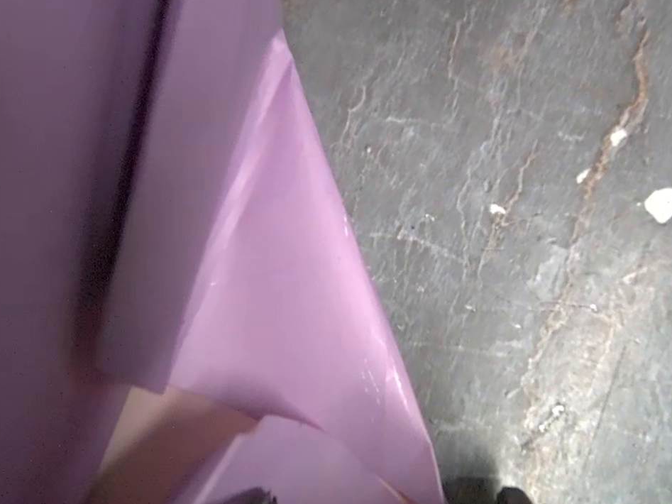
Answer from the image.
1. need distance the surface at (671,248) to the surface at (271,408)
about 0.092 meters
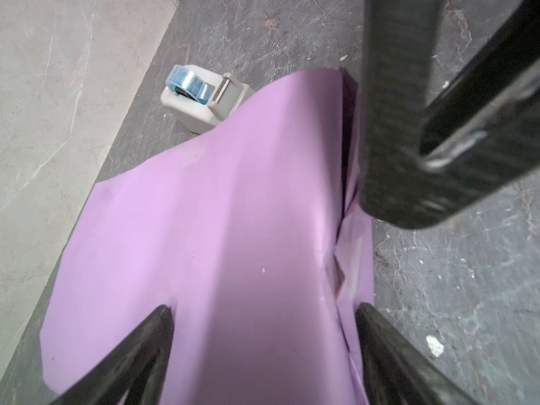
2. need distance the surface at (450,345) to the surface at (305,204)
about 0.097 meters
